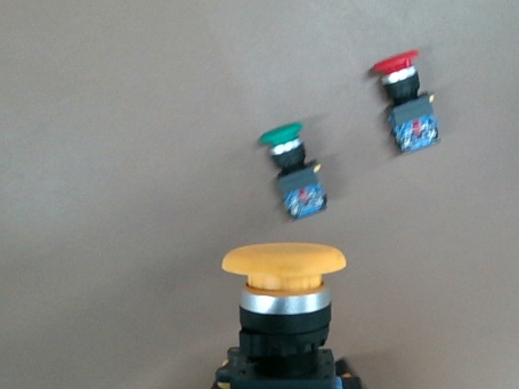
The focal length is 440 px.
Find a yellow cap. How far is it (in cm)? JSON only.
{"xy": [274, 266], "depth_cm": 13.6}
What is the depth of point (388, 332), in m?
0.454
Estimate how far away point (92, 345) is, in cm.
44.9
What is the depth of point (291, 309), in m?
0.134
